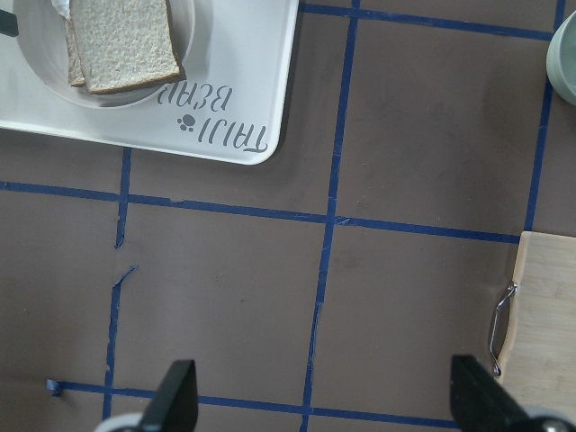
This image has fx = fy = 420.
Query: Q: distance between the surface at (75, 191) and the surface at (58, 247)?
Options: 0.070 metres | 0.124 metres
Result: 0.070 metres
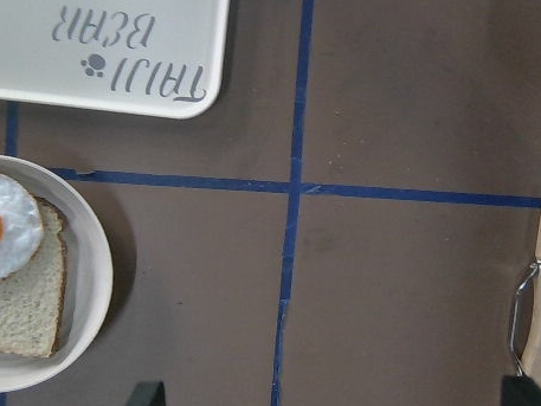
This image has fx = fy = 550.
Query: Q: distance between the surface at (139, 328) and the surface at (459, 92)?
Options: 0.350 metres | 0.698 metres
Result: 0.350 metres
